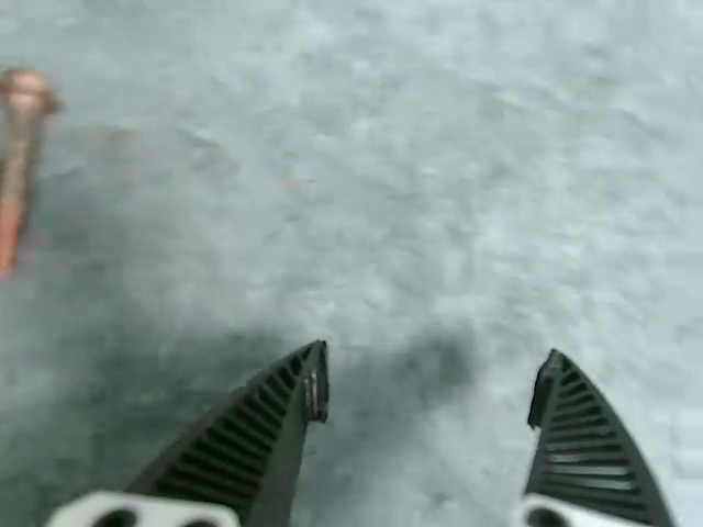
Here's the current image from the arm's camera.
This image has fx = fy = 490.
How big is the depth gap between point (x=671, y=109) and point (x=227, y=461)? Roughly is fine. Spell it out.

Seventy-seven millimetres.

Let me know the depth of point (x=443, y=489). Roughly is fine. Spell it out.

One hundred thirty-six millimetres.

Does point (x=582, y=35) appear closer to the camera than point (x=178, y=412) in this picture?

Nope.

